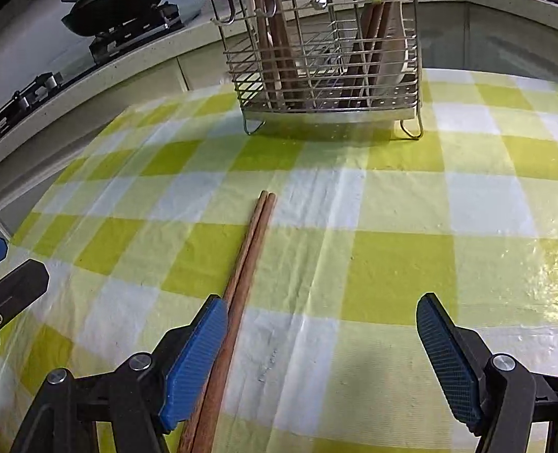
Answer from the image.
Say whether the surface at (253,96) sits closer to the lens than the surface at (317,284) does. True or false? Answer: False
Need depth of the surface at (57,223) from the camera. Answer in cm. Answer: Close to 29.4 cm.
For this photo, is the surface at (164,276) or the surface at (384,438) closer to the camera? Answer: I'd say the surface at (384,438).
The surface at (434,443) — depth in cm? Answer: Depth: 9.2 cm.
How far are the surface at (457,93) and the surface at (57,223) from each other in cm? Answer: Roughly 46.1 cm in a straight line.
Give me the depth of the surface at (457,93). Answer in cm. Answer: Somewhere near 26.7 cm.
